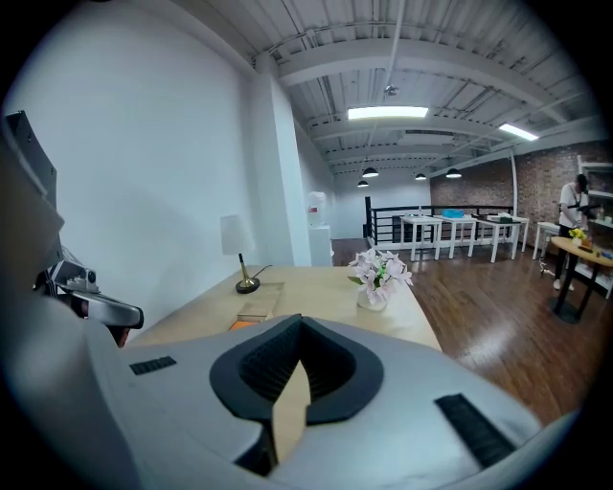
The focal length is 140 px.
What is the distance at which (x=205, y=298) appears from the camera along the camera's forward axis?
0.632 metres

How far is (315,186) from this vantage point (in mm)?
3170

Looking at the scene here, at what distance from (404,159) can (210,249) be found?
5.744 meters

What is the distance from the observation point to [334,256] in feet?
10.266

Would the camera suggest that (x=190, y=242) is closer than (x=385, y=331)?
No

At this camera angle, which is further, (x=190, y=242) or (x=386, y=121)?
(x=386, y=121)

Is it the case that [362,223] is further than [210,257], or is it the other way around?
[362,223]

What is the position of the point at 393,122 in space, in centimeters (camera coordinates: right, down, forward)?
(167.0, -230.2, 203.3)

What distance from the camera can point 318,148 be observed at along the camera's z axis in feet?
11.538

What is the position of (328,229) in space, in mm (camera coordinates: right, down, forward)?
(276, -175, 1764)

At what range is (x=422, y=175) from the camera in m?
3.834

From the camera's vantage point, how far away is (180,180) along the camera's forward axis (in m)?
0.560

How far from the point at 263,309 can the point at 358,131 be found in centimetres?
339.3

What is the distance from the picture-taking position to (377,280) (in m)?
0.397

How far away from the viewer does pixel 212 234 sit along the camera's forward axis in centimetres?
76.3

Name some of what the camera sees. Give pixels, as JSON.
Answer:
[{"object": "person", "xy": [575, 206]}, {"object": "tissue pack", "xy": [241, 324]}]

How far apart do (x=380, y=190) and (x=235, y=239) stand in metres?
5.175

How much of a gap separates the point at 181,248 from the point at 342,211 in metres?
4.945
